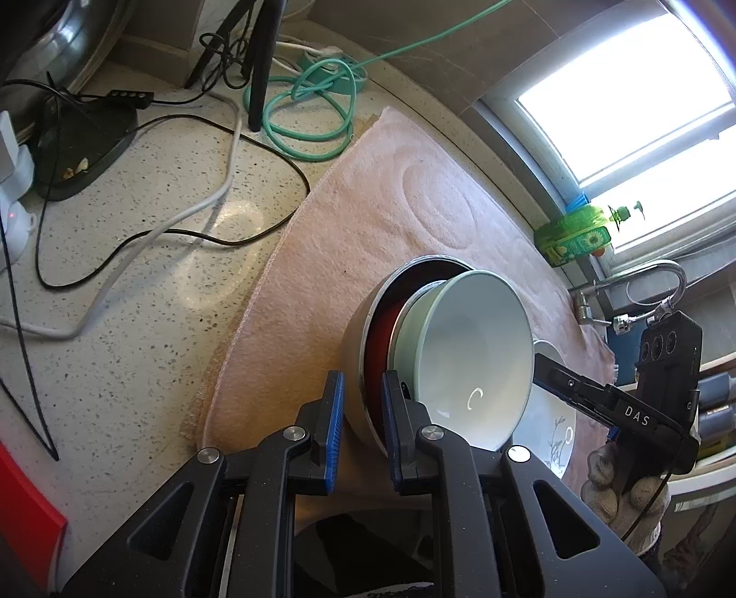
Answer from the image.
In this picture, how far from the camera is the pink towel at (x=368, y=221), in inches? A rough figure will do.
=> 10 in
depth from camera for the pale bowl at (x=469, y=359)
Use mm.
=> 174 mm
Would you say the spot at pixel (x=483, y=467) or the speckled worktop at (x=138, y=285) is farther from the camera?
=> The speckled worktop at (x=138, y=285)
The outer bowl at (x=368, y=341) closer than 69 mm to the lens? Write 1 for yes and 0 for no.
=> 0
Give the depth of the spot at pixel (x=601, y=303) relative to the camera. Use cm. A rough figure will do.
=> 66 cm
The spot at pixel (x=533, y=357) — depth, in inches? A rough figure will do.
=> 7 in
